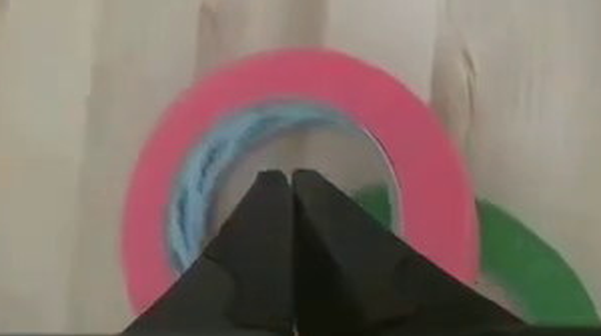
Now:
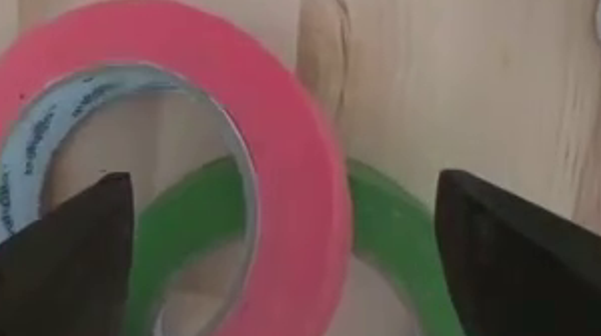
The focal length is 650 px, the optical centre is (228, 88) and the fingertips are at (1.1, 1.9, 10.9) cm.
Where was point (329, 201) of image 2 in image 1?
[463, 219]
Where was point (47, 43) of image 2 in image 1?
[226, 82]
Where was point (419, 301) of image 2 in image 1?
[539, 318]
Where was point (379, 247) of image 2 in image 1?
[502, 267]
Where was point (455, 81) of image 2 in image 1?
[572, 129]
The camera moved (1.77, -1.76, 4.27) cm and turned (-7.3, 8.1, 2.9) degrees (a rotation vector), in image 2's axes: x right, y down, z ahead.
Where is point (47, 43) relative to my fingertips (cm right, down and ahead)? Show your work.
Match in image 1: (226, 82)
Lens distortion: small
With the camera's turn undone = (226, 82) rotated by (7.3, -8.1, -2.9) degrees = (130, 0)
Parallax in x = 130 - 47 = 83 px
Pixels from centre = 130 - 228 = -98 px
Depth = (focal length * move right - pixels from centre * move ahead) / parallax = (650 * 1.77 - (-98) * 4.27) / 83 = (1150.5 - (-418.46)) / 83 = 1568.96 / 83 = 18.9 cm
Right of the camera = (x - centre x) * depth / focal length = (47 - 228) * 18.9 / 650 = -5.3 cm
Down from the camera = (y - centre y) * depth / focal length = (43 - 88) * 18.9 / 650 = -1.3 cm
Offset = (right, down, depth) - fingertips = (-5.3, -1.3, 18.9) - (1.1, 1.9, 10.9) = (-6.4, -3.2, 8.0) cm
Between the fingers? no
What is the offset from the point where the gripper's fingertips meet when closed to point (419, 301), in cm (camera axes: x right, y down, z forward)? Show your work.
Match in image 1: (539, 318)
Lens distortion: small
With the camera's turn undone = (539, 318) rotated by (7.3, -8.1, -2.9) degrees = (432, 206)
Parallax in y = 206 - 301 = -95 px
Pixels from centre = 206 - 88 = 118 px
Depth = (focal length * move down - pixels from centre * move ahead) / parallax = (650 * (-1.76) - 118 * 4.27) / (-95) = (-1144 - 503.86) / (-95) = -1647.86 / (-95) = 17.3 cm
Right of the camera = (x - centre x) * depth / focal length = (419 - 228) * 17.3 / 650 = 5.1 cm
Down from the camera = (y - centre y) * depth / focal length = (301 - 88) * 17.3 / 650 = 5.7 cm
Offset = (right, down, depth) - fingertips = (5.1, 5.7, 17.3) - (1.1, 1.9, 10.9) = (4.0, 3.8, 6.4) cm
Between the fingers? no
